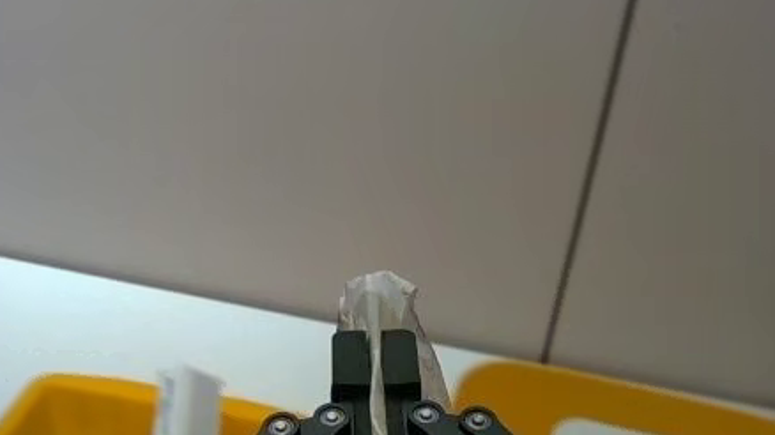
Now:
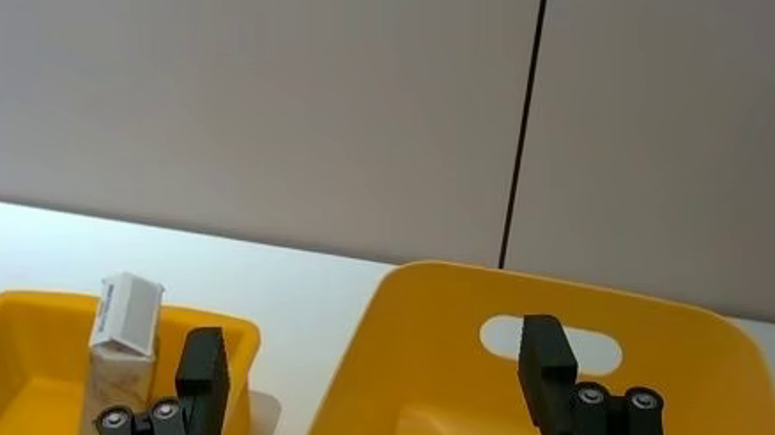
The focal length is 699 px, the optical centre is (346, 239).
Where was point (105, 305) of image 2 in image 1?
[166, 402]
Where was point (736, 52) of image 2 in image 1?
out of view
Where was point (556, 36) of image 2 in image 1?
[625, 126]
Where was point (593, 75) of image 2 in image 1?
[661, 166]
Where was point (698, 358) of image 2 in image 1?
out of view
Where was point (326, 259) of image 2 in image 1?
hidden
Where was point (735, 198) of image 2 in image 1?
out of view
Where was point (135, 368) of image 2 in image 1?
out of view
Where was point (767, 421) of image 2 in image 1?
out of view
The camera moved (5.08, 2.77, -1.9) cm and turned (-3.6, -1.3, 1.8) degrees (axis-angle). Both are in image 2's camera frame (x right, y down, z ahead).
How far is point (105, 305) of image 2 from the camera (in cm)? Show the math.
In image 1: (166, 402)
Lens distortion: small
With the camera's turn undone = (166, 402) rotated by (3.6, 1.3, -1.8) degrees = (189, 361)
Disparity in x = 189 - 105 = 84 px
Pixels from centre = 189 - 346 = -157 px
Depth = (focal length * move right - pixels from centre * move ahead) / disparity = (699 * 5.08 - (-157) * (-1.9)) / 84 = (3550.92 - 298.3) / 84 = 3252.62 / 84 = 38.7 cm
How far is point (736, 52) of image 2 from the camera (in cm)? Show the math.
In image 1: out of view, so can't triangulate
Depth: about 44.3 cm
